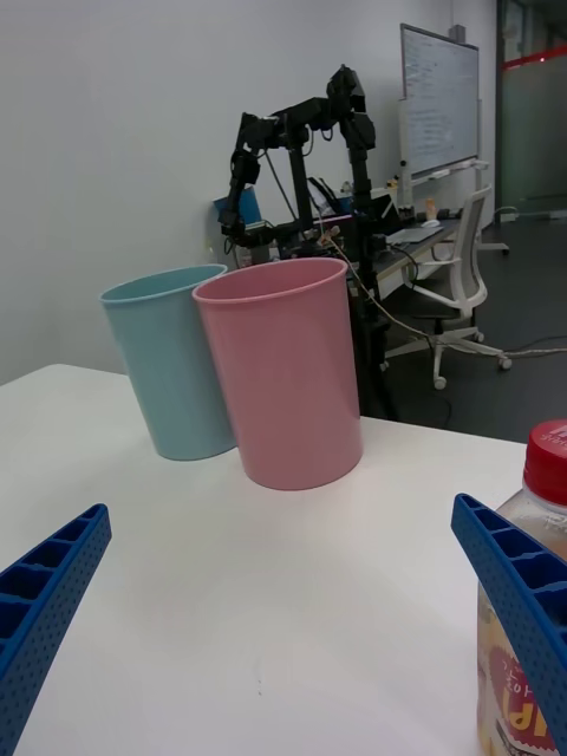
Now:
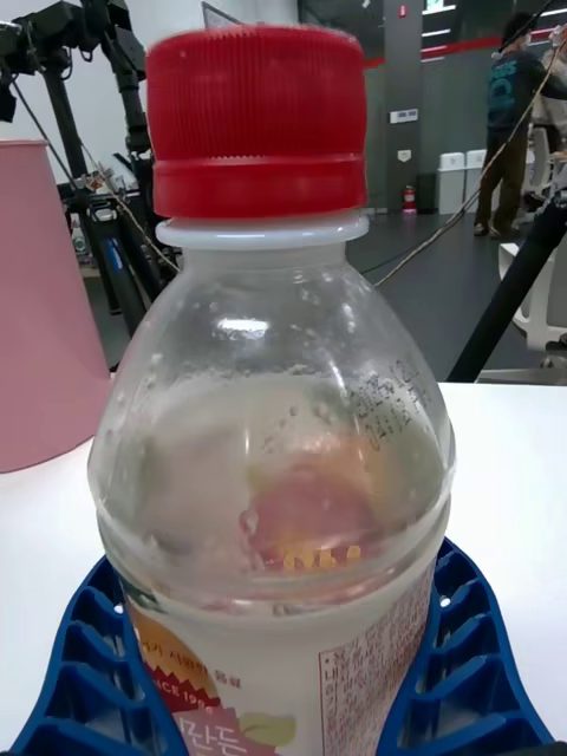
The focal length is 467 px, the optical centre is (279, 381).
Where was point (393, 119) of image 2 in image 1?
out of view
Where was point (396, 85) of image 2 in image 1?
out of view
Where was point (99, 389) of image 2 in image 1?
[357, 436]
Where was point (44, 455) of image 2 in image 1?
[320, 481]
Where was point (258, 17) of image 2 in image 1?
[453, 19]
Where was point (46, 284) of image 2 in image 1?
[340, 366]
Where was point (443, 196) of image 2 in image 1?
out of view
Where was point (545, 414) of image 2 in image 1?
out of view
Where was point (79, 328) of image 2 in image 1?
[352, 394]
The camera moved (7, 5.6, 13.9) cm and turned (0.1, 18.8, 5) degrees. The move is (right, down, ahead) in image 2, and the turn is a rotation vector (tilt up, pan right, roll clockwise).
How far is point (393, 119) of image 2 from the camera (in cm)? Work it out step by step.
In image 1: out of view, so can't triangulate
Depth ≈ 585.9 cm
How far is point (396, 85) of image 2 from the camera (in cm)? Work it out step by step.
In image 1: out of view, so can't triangulate
Depth ≈ 566.7 cm
